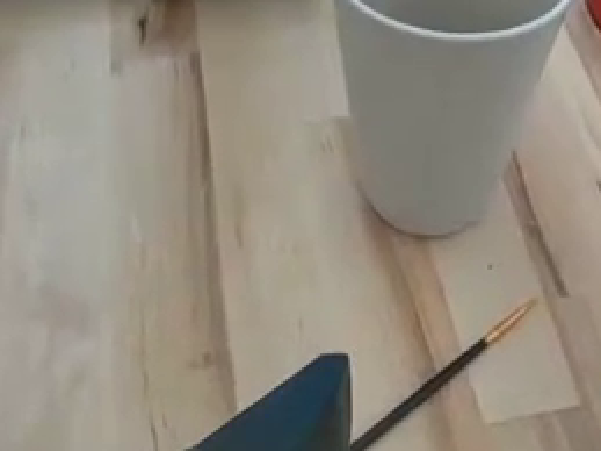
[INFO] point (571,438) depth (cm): 27.4
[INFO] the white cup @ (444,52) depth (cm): 24.3
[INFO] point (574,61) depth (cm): 40.9
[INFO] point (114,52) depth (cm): 42.9
